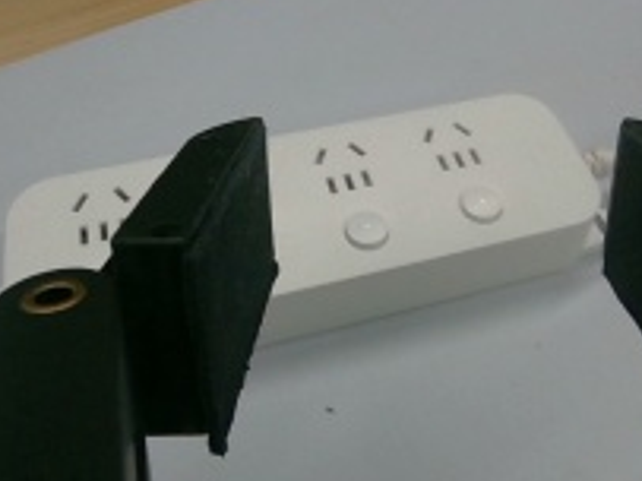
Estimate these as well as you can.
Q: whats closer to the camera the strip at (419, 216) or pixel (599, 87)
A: the strip at (419, 216)
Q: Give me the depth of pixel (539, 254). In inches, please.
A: about 9.5 inches
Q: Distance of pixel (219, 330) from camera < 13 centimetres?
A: yep
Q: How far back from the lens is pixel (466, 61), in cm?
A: about 32.7 centimetres
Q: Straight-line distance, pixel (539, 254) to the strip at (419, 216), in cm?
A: about 4.7 centimetres
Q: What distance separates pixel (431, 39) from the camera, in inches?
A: about 13.3 inches
